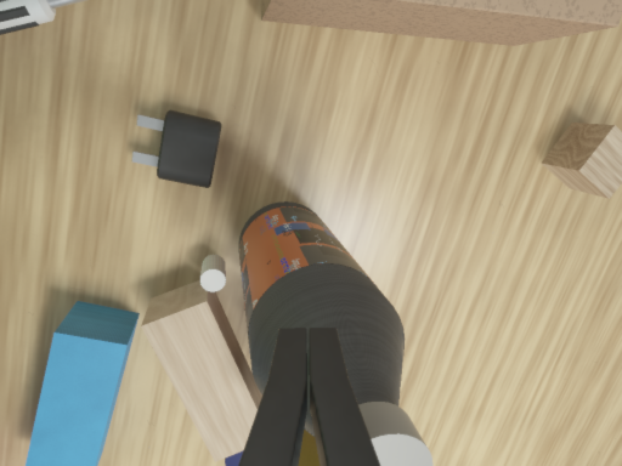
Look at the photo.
Hey, is the block at pixel (588, 158) within 200 mm of your fingertips right now? Answer yes or no. Answer: no
my fingertips and the block at pixel (204, 365), less than 220 mm apart? Answer yes or no. Answer: yes
Side of the block at pixel (82, 385) with respect to the end effector: left or right? Answer: left
Let me know the depth of the bottle at pixel (327, 295). In mm, please. Answer: 157 mm
